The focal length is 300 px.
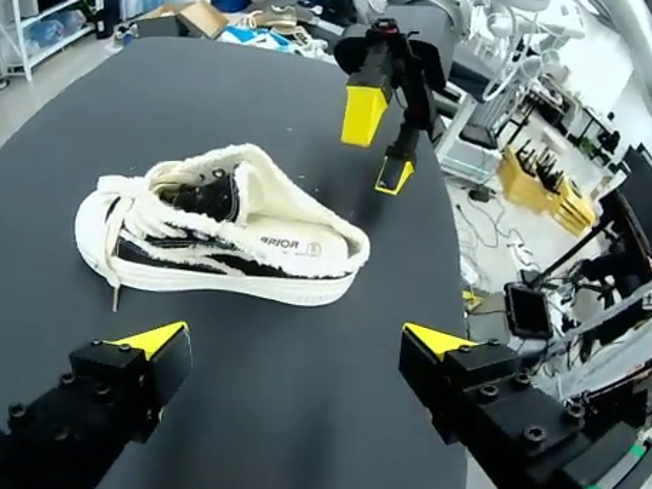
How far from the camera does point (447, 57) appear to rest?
230 mm

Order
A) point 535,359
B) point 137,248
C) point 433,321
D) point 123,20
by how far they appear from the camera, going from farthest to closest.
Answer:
point 123,20 > point 535,359 > point 433,321 > point 137,248

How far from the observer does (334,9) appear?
8.822ft

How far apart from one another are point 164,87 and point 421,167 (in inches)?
17.28

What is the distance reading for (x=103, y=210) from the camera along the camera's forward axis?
0.194m

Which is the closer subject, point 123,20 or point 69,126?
point 69,126

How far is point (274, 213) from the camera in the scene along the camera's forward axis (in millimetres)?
272

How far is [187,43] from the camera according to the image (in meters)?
0.523

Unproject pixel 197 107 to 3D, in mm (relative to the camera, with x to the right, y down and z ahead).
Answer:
(-188, -202, 385)

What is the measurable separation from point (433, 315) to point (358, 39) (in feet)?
0.917

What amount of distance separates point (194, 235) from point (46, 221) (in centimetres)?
21.4

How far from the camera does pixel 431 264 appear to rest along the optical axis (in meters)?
0.332

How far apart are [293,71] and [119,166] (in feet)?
1.273

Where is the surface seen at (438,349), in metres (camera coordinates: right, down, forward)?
(0.036, 0.034, 0.088)

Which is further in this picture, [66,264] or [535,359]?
[535,359]

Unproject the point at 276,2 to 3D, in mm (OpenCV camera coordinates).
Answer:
(-196, -1076, 1011)

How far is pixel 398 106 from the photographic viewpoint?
21.40 inches

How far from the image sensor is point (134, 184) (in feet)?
0.616

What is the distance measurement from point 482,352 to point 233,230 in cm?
14.4

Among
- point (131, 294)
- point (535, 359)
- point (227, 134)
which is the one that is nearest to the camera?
point (131, 294)

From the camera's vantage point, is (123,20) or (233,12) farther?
(233,12)

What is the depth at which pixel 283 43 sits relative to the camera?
1.043m

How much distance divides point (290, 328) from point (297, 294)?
0.031 metres
